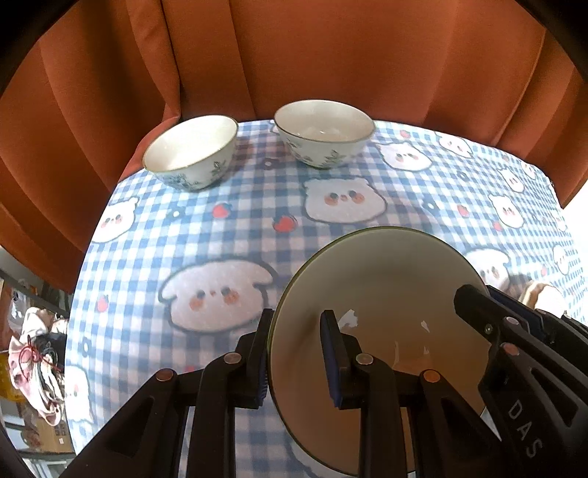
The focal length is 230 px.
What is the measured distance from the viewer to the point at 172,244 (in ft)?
0.768

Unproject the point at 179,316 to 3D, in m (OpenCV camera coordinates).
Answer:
(-0.114, 0.058, 0.195)

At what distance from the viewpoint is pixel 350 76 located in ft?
0.936

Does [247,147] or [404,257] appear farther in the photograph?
[247,147]

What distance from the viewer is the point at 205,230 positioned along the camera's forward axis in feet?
0.797

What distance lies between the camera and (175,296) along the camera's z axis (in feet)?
0.671

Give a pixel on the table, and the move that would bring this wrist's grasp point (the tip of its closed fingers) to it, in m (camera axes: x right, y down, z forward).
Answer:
(228, 235), offset (-0.074, -0.058, 0.108)

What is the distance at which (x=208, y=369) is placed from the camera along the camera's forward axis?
0.220 feet

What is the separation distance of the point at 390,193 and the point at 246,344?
26.3 cm

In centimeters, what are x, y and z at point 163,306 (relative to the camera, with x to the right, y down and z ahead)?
(-13.5, 5.0, 19.9)

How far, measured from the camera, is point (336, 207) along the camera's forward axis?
0.844 ft

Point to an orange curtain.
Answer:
(330, 55)

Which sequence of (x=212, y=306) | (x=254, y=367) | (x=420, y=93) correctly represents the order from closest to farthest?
1. (x=254, y=367)
2. (x=212, y=306)
3. (x=420, y=93)

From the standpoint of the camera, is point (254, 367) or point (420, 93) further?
point (420, 93)

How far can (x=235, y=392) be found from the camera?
0.063m

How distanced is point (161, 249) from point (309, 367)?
217mm

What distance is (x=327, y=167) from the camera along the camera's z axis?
0.883ft

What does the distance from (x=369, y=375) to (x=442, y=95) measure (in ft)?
1.652

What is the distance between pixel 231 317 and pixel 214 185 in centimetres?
17.8
